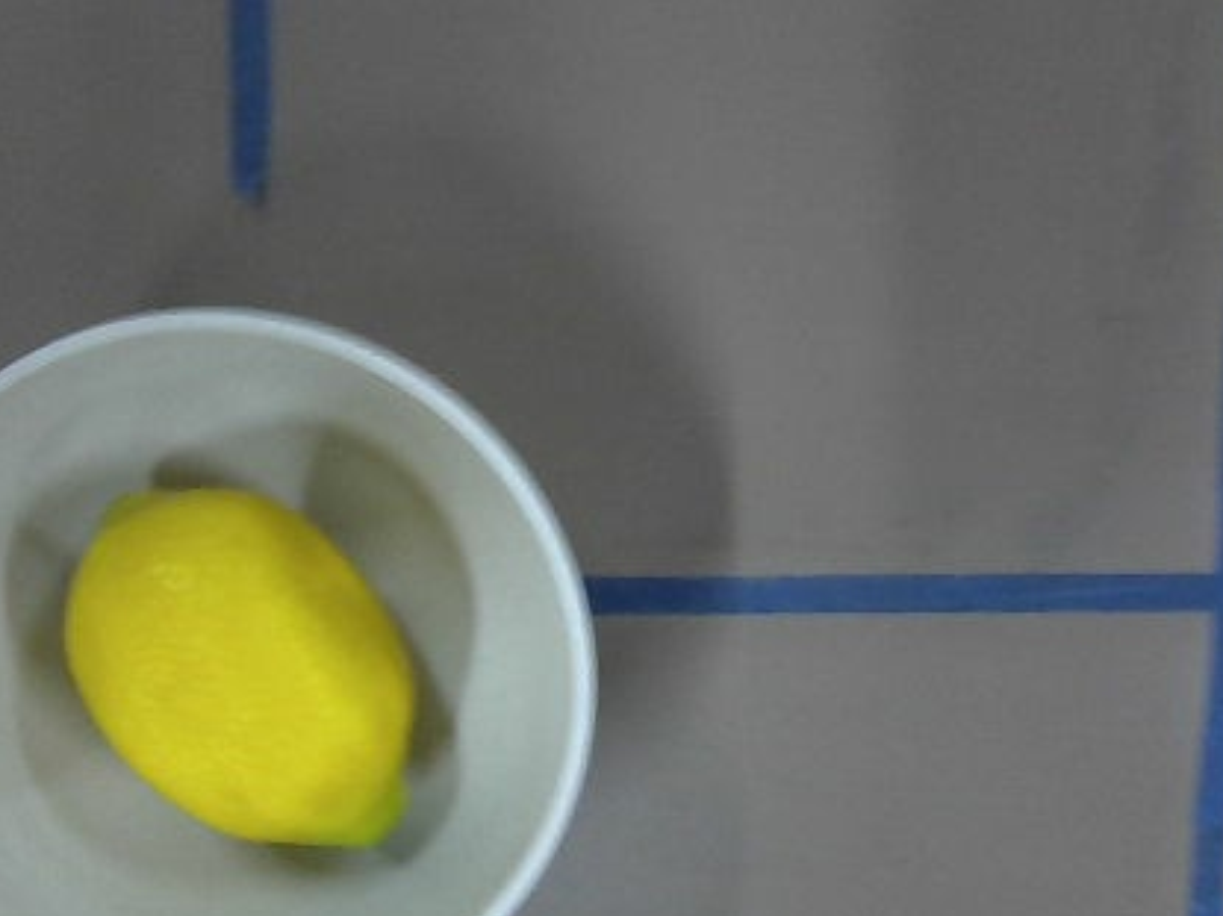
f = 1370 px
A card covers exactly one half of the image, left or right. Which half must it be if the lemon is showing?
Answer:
right
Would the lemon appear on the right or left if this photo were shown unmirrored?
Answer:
left
